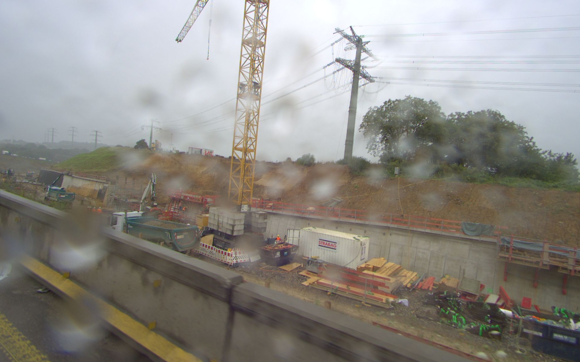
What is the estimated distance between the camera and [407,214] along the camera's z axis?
3441cm

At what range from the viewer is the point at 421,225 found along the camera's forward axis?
31.9m

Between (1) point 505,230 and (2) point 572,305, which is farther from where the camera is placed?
(1) point 505,230

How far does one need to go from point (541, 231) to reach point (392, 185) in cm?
1673

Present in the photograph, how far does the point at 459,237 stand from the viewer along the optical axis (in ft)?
92.0

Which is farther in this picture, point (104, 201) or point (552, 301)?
point (104, 201)

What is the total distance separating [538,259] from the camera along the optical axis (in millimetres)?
23147

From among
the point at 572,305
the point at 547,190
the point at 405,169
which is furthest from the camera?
the point at 405,169

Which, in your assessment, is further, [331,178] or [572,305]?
[331,178]

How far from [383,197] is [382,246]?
364 inches

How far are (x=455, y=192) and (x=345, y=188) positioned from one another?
556 inches

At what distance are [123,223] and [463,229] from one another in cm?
3013

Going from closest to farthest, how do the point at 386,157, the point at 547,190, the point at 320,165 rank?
the point at 547,190 < the point at 386,157 < the point at 320,165

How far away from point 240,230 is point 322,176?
4429cm

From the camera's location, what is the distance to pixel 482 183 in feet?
124

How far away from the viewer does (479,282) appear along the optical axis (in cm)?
2221

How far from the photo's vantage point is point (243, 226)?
1084 inches

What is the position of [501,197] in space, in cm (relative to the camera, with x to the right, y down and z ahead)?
(2365, 93, 3353)

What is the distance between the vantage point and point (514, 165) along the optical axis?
1826 inches

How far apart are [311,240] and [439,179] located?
2251cm

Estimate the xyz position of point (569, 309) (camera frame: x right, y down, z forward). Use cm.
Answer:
(2156, 897, 2312)

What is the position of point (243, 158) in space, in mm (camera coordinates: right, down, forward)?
(-4491, -2807, 28325)

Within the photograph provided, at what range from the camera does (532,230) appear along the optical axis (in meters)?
28.3
